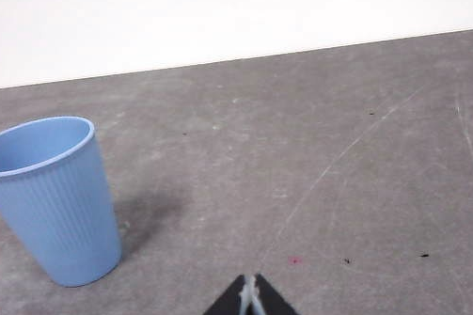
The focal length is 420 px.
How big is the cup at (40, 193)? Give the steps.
Actual span ≈ 11.9 cm
Opposite edges: (23, 123), (62, 285)
Span in pixels = sqrt((62 - 23)^2 + (285 - 123)^2) = 167 px
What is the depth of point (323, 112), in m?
0.51
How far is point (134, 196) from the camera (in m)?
0.41
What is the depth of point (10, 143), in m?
0.29
